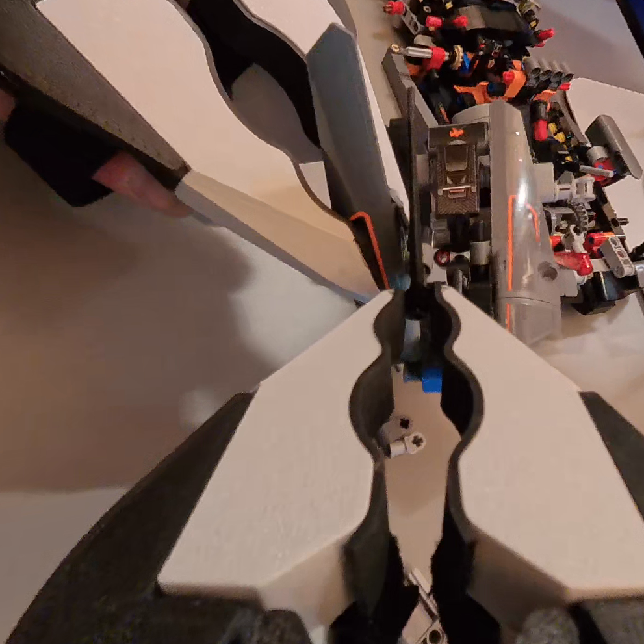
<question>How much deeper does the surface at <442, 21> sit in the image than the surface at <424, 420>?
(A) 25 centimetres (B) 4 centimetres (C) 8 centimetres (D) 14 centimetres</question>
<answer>(C)</answer>
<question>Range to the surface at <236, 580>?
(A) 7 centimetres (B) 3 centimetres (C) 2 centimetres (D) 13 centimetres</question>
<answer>(A)</answer>
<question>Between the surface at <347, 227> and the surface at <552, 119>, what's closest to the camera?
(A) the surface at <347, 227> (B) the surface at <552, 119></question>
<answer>(A)</answer>
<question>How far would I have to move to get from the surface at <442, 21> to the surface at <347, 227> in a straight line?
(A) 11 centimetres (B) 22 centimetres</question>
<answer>(B)</answer>
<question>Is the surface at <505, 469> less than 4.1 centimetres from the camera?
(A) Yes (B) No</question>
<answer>(B)</answer>
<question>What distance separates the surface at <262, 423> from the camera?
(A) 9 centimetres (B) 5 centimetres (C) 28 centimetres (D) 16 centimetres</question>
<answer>(A)</answer>
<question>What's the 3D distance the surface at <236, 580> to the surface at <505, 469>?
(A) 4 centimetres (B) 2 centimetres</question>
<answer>(A)</answer>
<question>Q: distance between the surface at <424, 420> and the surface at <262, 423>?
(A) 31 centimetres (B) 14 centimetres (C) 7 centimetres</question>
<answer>(B)</answer>
